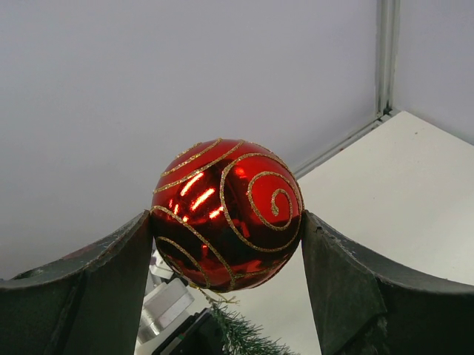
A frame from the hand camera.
Please check if the red ball's width goes beyond 5 centimeters.
yes
